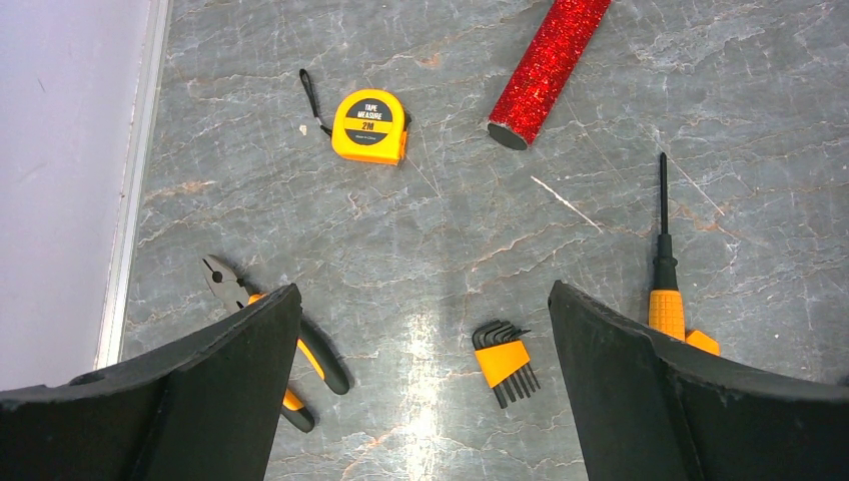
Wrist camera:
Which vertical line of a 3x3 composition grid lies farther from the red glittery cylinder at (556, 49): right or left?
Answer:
Left
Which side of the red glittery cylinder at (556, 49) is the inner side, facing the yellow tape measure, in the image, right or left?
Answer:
Left
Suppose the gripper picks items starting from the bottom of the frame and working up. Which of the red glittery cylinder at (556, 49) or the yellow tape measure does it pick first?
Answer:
The yellow tape measure
